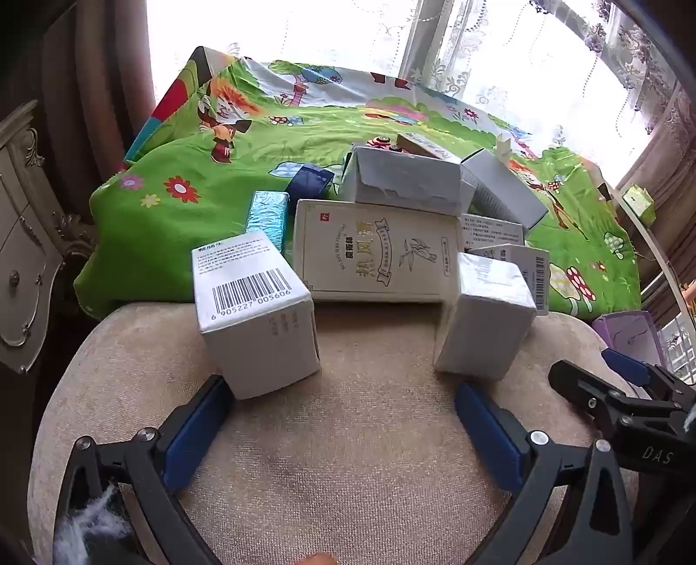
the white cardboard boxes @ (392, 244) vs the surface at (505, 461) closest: the surface at (505, 461)
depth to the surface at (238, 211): 203 mm
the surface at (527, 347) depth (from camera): 123 mm
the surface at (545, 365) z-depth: 112 mm
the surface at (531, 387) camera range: 100 mm
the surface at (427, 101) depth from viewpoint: 510 mm
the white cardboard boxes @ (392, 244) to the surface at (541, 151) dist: 709 mm
